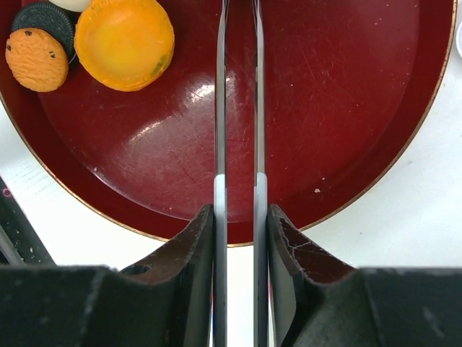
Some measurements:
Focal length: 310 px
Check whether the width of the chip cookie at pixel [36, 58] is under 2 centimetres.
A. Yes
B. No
B. No
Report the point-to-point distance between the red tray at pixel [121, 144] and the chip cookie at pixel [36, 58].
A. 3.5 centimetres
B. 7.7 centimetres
B. 7.7 centimetres
